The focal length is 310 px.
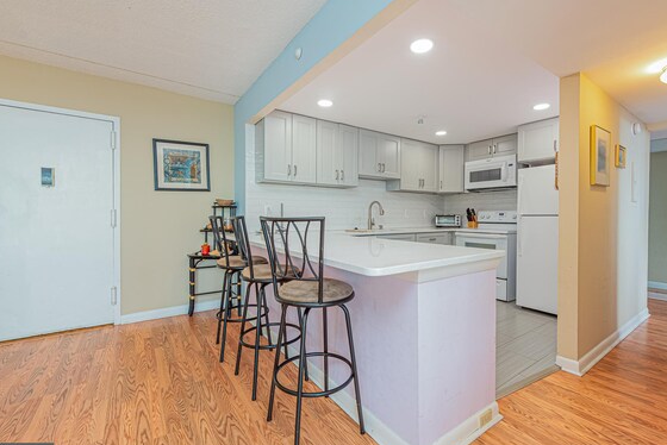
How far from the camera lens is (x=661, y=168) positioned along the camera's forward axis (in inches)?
157

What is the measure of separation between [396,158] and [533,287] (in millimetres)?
2365

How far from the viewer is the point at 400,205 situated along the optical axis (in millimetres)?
4852

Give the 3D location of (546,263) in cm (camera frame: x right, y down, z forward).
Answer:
(232, 44, 323)

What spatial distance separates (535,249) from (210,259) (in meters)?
3.58

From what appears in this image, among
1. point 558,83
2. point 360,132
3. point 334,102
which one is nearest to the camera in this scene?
point 558,83

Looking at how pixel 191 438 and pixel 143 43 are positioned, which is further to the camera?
pixel 143 43

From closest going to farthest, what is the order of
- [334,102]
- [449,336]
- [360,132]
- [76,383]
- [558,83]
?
[449,336]
[76,383]
[558,83]
[334,102]
[360,132]

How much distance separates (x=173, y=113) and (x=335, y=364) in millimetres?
3009

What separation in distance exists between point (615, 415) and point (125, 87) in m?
4.54

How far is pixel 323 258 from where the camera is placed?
1413 mm

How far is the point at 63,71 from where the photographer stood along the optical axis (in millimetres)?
2906

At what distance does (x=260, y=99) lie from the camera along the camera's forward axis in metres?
2.89

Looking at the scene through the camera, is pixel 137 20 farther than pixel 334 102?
No

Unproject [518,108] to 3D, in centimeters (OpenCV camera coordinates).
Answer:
(197, -121, 313)

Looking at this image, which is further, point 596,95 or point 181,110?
point 181,110

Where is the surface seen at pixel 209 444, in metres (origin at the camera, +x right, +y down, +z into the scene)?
(-0.58, 1.04, 1.52)

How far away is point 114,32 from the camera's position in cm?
229

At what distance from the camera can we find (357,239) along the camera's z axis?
238 centimetres

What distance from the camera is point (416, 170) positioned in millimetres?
4620

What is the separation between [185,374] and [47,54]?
9.08 ft

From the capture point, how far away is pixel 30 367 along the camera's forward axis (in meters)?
2.36

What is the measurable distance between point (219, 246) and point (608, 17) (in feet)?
10.9
